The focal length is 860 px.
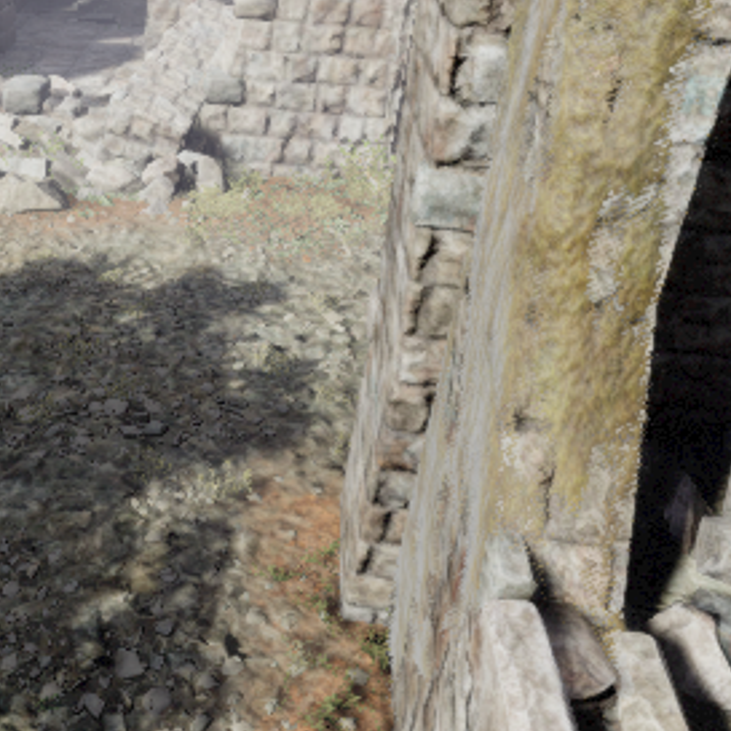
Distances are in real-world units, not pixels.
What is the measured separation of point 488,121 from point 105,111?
11273 millimetres

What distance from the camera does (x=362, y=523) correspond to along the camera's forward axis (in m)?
6.26

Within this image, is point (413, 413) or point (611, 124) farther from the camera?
point (413, 413)

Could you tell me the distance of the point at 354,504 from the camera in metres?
6.70

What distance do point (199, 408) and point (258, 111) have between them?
700 cm

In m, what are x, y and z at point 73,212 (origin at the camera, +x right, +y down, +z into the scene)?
(-4.42, -2.32, 12.27)

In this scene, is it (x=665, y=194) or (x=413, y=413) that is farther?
(x=413, y=413)

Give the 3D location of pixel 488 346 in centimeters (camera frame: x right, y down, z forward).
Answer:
(56, -11, 446)

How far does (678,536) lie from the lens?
5.17m

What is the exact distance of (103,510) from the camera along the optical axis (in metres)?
7.21

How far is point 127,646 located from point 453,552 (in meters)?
2.69

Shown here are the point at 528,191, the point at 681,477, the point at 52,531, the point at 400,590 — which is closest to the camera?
the point at 528,191

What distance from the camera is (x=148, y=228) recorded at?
12130 millimetres

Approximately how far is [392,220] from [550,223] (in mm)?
2287

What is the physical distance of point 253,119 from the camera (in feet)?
45.8

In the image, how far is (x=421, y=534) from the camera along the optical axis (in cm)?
564

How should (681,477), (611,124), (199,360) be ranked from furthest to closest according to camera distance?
1. (199,360)
2. (681,477)
3. (611,124)

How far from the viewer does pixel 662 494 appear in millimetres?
5709

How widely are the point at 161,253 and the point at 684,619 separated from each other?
8652mm

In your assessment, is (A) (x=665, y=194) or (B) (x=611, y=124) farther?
(A) (x=665, y=194)

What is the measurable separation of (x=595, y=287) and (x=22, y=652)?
455 centimetres

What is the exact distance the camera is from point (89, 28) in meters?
19.7

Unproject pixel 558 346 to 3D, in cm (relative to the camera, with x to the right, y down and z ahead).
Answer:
(80, -10, 406)
